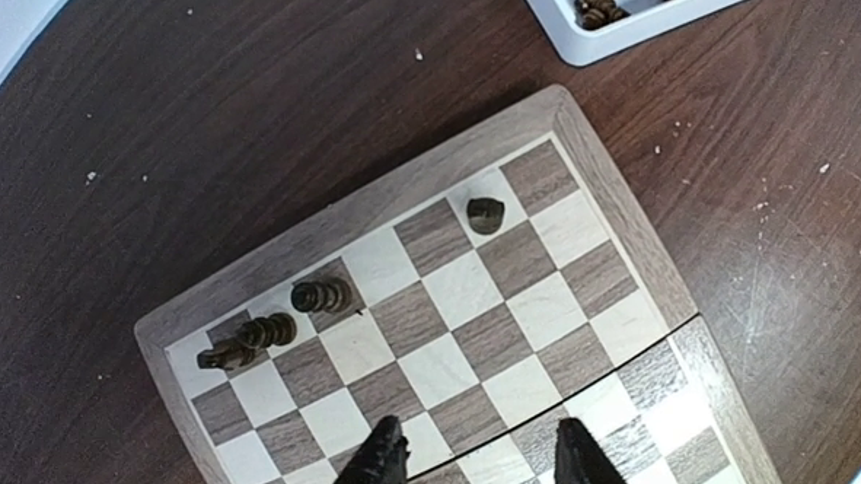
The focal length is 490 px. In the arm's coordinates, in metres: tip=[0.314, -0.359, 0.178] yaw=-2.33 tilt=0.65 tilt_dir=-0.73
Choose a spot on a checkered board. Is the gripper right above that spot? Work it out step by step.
Checkered board: at (471, 333)
Spot straight below the gripper: (487, 359)
Error right in the image ≈ -0.008 m
Error up in the image ≈ 0.013 m
Image right, in the arm's axes = (cos(yaw), sin(yaw)) = (cos(-2.33), sin(-2.33)) = (-0.688, -0.725)
Image up, in the arm's axes = (-sin(yaw), cos(yaw)) = (0.725, -0.688)
Move = error right * image right + error up * image up = -0.008 * (-0.688, -0.725) + 0.013 * (0.725, -0.688) = (0.015, -0.003) m
Target = tip + move = (0.314, -0.359) + (0.015, -0.003) = (0.329, -0.362) m
Length of the move = sqrt(0.015^2 + (-0.003)^2) = 0.015 m
Lined up (within 0.02 m)? 0.015 < 0.02, so yes
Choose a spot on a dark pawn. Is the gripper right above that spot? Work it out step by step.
Dark pawn: at (484, 212)
Spot straight below the gripper: (487, 359)
Error right in the image ≈ -0.002 m
Error up in the image ≈ 0.066 m
Image right, in the arm's axes = (cos(yaw), sin(yaw)) = (cos(-2.33), sin(-2.33)) = (-0.688, -0.725)
Image up, in the arm's axes = (-sin(yaw), cos(yaw)) = (0.725, -0.688)
Move = error right * image right + error up * image up = -0.002 * (-0.688, -0.725) + 0.066 * (0.725, -0.688) = (0.049, -0.044) m
Target = tip + move = (0.314, -0.359) + (0.049, -0.044) = (0.363, -0.403) m
Length of the move = sqrt(0.049^2 + (-0.044)^2) = 0.066 m
Lined up (within 0.02 m)? 0.066 >= 0.02, so no
